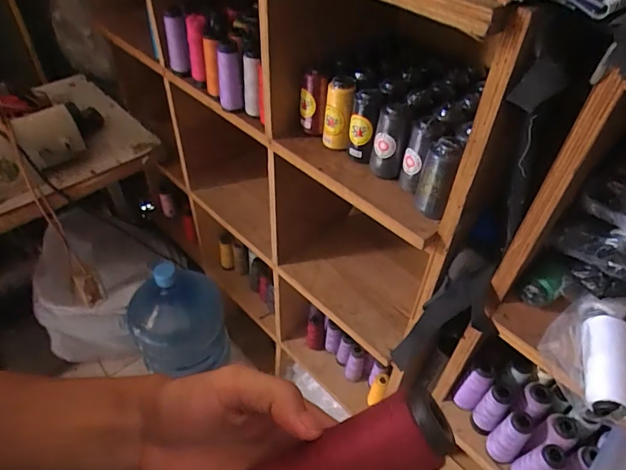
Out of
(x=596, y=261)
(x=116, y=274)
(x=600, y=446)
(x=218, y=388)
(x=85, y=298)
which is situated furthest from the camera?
(x=116, y=274)

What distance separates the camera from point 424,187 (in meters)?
0.57

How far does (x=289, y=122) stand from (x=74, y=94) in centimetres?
84.3

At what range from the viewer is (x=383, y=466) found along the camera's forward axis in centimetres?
19.5

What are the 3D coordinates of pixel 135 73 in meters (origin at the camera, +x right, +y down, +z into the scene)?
(-0.442, -0.406, 1.106)

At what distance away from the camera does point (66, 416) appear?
0.27 metres

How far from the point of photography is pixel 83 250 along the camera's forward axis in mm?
1367

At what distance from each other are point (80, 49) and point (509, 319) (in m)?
1.17

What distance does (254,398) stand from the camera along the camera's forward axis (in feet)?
0.72

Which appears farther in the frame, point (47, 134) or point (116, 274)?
point (116, 274)

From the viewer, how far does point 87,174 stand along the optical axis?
1.03 meters

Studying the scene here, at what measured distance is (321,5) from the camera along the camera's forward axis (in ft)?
1.68

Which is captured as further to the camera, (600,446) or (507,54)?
(600,446)

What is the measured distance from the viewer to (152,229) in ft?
4.82

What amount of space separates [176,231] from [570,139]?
128.2cm

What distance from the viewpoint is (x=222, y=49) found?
70.4 centimetres

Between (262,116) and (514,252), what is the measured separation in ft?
1.54

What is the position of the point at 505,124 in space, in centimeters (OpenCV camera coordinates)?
(20.5, -11.8, 44.7)

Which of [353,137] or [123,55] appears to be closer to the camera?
[353,137]

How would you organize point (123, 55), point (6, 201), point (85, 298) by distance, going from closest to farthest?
point (6, 201)
point (123, 55)
point (85, 298)

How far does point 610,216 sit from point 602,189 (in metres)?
0.03

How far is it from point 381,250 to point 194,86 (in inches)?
20.25

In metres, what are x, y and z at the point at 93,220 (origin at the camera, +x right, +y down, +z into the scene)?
(-0.657, -0.044, 1.331)
